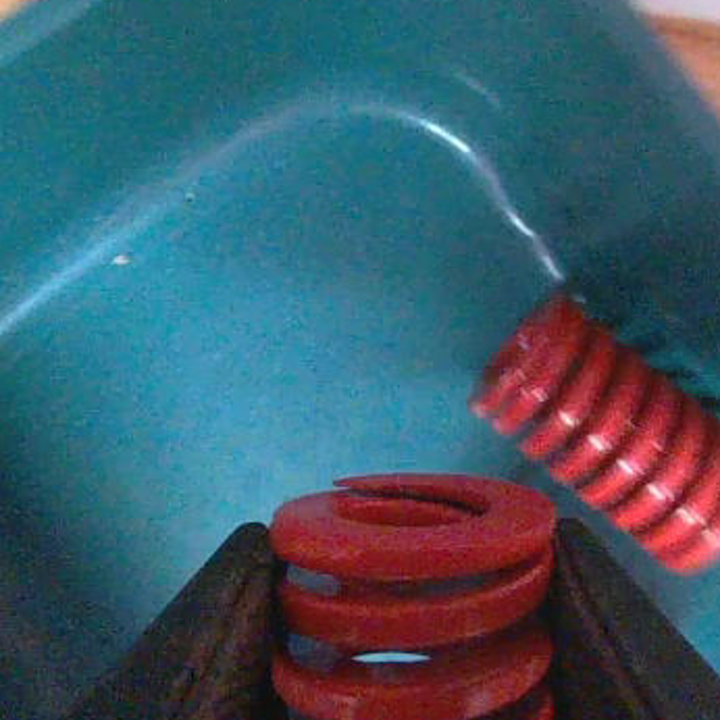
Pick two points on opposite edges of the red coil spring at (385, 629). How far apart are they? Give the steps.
Actual span ≈ 2.6 cm
Endpoints: (286, 629), (544, 629)
Span in the image = 544 - 286 = 258 px
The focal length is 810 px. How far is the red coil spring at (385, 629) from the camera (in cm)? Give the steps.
Distance from the camera = focal length * actual span / span in the image = 810 * 2.6 / 258 = 8.2 cm
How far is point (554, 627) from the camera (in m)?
0.08
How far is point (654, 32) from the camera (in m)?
0.11
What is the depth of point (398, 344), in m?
0.17
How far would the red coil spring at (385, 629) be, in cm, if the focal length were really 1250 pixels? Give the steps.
Distance from the camera = focal length * actual span / span in the image = 1250 * 2.6 / 258 = 12.6 cm
